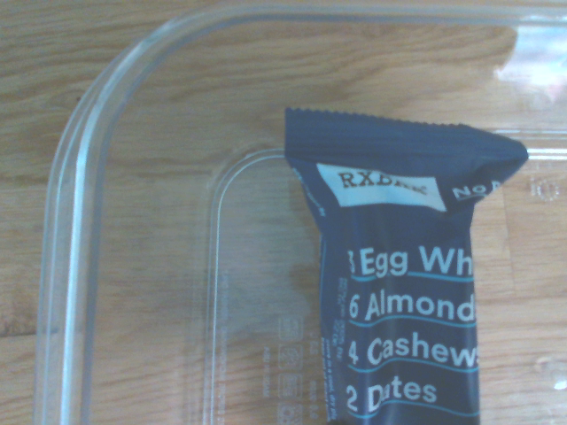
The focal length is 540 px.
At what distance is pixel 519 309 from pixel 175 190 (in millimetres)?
126

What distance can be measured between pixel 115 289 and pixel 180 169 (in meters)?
0.047

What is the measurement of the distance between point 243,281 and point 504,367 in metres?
0.094

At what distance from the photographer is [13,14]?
192 mm

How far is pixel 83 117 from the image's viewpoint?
0.617ft

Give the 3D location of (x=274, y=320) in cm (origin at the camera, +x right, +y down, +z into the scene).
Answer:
(-0.3, 3.7, 18.4)

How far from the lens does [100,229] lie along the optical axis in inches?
7.30

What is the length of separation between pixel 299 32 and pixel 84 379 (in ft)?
0.463

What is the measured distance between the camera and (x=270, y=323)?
18.4 cm

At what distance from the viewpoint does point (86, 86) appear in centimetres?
19.0

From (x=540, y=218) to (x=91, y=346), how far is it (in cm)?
16.1

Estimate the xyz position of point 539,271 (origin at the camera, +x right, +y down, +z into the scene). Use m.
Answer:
(0.089, 0.020, 0.188)

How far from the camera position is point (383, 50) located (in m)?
0.193

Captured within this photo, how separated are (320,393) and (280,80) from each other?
0.110 meters

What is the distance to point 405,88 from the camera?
0.632ft

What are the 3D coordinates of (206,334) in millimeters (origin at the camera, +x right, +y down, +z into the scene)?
(-26, 41, 184)

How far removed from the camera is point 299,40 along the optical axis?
19.3 centimetres

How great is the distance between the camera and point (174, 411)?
18.1cm
